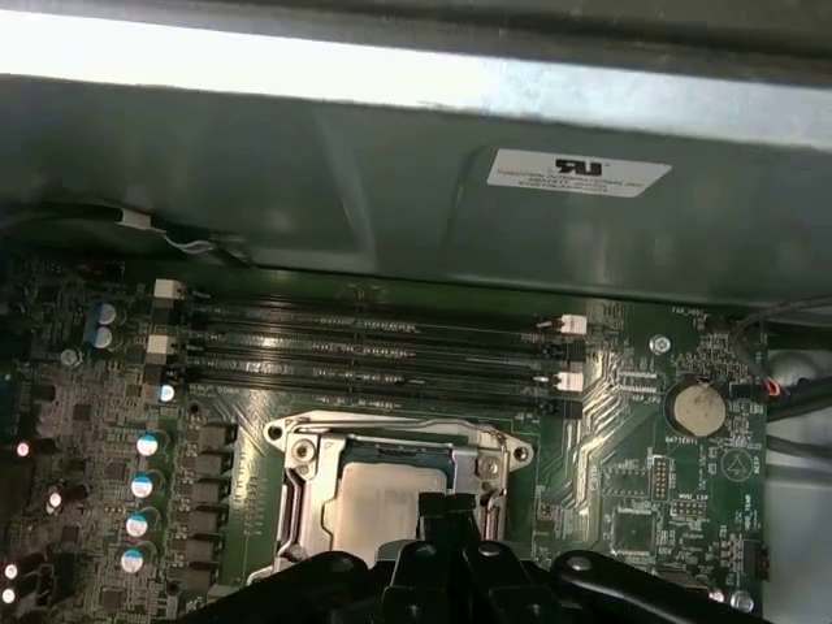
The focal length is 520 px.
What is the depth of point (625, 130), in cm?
5.5
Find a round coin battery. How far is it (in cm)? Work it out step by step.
Location: (696, 410)
Endpoints: (664, 398), (727, 414)
Apparent size = sqrt((727 - 664)**2 + (414 - 398)**2) = 65 px
True size ~ 2.3 cm
Depth = focal length * true size / apparent size = 520 * 2.3 / 65 = 18.4 cm
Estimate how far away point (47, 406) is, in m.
0.195
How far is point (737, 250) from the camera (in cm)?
13.3
